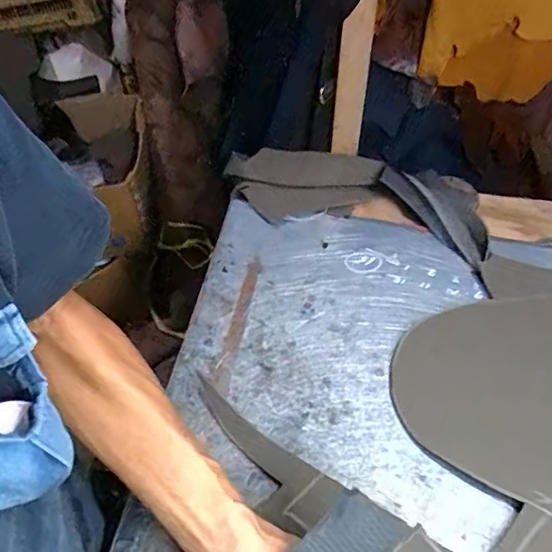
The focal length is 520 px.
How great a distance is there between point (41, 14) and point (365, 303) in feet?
5.002

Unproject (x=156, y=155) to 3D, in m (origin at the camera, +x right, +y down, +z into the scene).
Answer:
(-0.356, -0.361, 1.546)

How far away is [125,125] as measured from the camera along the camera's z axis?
161.3 centimetres

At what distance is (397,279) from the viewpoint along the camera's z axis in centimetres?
63.1

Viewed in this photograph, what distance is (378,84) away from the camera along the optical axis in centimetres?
142.9

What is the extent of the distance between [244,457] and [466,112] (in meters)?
1.092

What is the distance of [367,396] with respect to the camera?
0.538 metres

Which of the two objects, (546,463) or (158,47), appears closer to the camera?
(546,463)

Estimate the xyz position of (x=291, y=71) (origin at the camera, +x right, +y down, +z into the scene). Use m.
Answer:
(0.038, -0.490, 1.220)

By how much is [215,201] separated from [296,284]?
0.918 metres

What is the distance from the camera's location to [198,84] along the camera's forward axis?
56.40 inches

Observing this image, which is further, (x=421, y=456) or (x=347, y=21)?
(x=347, y=21)

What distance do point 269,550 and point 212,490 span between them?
57 mm

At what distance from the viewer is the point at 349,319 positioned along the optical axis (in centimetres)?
59.5

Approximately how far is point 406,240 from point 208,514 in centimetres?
42.1

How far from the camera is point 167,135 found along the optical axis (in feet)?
4.986

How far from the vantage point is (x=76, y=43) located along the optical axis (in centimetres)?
161.7

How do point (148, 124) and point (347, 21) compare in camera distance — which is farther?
point (148, 124)

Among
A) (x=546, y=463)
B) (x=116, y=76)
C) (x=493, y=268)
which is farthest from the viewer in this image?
(x=116, y=76)

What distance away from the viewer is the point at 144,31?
4.956 feet

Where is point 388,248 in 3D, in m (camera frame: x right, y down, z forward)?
(0.143, -0.035, 0.657)

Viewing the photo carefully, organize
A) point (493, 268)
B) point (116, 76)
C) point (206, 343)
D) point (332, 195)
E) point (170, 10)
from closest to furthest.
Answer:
point (206, 343)
point (493, 268)
point (332, 195)
point (170, 10)
point (116, 76)

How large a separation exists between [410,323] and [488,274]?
12.4 cm
